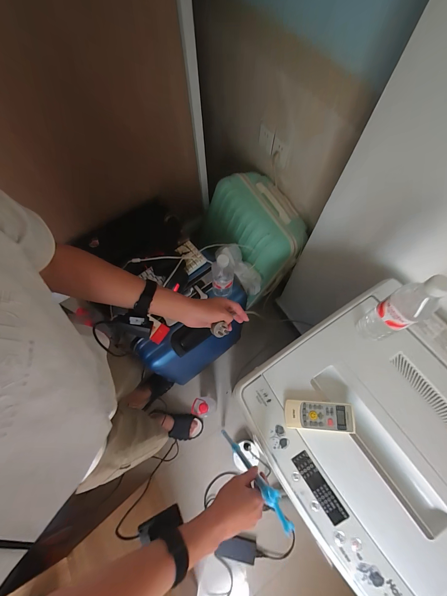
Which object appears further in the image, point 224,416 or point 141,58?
point 224,416

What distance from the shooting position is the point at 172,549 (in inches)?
14.41

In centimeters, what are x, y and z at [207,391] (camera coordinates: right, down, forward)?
(-9.2, 52.1, 142.6)

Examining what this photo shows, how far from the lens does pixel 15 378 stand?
0.760ft

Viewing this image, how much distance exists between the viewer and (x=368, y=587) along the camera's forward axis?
448 millimetres

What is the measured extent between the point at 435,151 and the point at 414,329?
1.565ft

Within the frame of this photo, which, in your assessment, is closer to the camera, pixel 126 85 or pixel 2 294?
pixel 2 294

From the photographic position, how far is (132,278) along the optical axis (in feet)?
1.507

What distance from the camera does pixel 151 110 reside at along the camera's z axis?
94.8 cm

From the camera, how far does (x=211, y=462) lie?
3.956ft

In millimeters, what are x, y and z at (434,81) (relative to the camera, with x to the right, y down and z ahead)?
(421, -433, 509)

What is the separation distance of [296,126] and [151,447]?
1.154 meters

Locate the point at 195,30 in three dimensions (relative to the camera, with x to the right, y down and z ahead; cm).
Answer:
(-8.3, -79.9, 76.0)

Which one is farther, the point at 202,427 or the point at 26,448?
the point at 202,427

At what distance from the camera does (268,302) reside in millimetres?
1438

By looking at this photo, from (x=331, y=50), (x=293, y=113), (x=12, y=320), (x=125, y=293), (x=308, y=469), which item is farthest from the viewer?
(x=293, y=113)

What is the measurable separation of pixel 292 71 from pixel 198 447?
1.517 meters

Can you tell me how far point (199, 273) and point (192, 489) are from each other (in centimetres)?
96.2

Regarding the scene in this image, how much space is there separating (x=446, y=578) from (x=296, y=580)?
1264mm

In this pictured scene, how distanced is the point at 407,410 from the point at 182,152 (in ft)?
3.797

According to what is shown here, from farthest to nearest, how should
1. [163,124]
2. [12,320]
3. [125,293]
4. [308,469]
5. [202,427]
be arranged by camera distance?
[202,427] → [163,124] → [308,469] → [125,293] → [12,320]

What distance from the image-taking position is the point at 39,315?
0.281 metres

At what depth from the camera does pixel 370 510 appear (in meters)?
0.474
